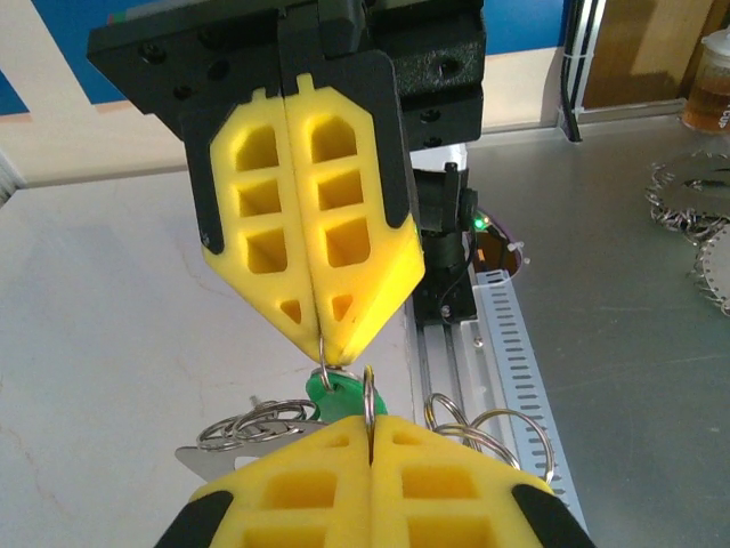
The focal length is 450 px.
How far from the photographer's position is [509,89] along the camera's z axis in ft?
2.373

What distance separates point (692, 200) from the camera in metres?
0.549

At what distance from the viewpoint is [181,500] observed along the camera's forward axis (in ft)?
1.334

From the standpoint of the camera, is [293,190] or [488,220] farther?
[488,220]

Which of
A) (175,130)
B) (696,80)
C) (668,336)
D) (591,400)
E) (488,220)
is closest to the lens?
(175,130)

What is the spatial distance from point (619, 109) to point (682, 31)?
28.3 centimetres

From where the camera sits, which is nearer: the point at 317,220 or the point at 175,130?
the point at 317,220

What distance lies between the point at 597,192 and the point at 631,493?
40.5 centimetres

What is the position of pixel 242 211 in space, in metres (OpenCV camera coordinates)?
(-0.029, -0.014, 0.105)

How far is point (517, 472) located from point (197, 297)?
568mm

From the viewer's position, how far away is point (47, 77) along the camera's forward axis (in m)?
0.717

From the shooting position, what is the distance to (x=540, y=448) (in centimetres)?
39.7

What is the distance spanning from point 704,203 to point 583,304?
0.214 metres

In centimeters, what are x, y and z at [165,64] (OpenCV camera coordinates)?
(-5.1, -5.3, 11.4)

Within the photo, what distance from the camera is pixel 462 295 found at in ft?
1.700

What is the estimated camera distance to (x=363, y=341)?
111 mm

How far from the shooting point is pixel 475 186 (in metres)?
0.667
